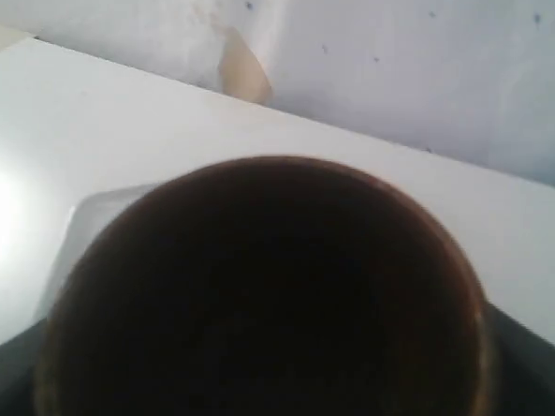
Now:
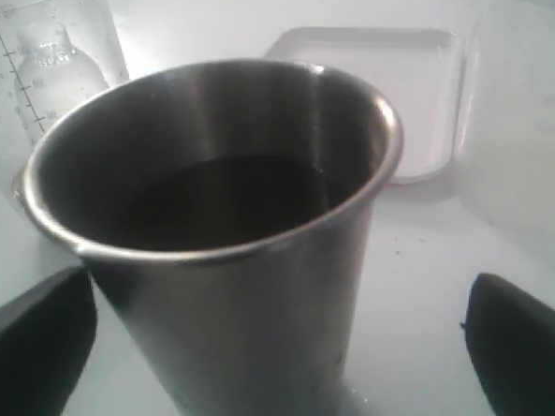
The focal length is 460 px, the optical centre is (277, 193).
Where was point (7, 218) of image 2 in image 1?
out of view
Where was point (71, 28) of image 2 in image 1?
out of view
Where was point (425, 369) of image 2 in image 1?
out of view
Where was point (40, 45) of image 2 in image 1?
out of view
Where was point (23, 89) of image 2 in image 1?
out of view
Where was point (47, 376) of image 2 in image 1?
on the gripper
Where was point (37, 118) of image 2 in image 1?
out of view
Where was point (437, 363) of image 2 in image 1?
out of view
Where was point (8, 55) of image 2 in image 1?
out of view
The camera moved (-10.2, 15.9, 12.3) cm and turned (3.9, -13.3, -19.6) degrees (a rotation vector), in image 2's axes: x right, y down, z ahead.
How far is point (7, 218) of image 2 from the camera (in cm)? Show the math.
Same point in image 1: out of view, so can't triangulate
Depth ≈ 29.9 cm
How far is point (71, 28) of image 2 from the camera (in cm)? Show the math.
Same point in image 1: out of view, so can't triangulate
Depth ≈ 21.1 cm
